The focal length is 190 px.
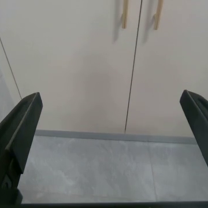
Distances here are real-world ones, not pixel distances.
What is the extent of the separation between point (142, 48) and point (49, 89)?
331mm

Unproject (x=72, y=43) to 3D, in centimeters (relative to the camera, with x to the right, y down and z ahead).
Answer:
(-8.9, -16.8, 52.0)

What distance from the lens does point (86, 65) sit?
56.2 cm

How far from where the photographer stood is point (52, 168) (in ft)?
2.530

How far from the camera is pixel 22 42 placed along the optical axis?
0.526 m

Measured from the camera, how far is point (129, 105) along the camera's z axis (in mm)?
663

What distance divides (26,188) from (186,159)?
0.660 meters

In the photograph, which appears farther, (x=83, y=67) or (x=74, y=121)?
(x=74, y=121)

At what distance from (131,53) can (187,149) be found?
0.532 meters

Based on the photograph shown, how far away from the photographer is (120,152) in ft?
2.694

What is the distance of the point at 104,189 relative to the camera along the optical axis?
71.6 centimetres

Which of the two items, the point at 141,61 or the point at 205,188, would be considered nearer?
the point at 141,61

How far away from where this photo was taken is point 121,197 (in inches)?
27.48

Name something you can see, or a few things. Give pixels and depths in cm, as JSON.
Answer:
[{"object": "cabinet doors", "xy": [133, 68], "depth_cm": 56.3}]

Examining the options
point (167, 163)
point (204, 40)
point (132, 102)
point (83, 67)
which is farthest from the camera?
point (167, 163)

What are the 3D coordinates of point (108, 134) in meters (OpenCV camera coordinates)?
(0.018, 0.137, 0.847)

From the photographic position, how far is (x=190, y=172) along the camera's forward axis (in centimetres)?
75.3

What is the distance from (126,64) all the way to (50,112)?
34.6 centimetres
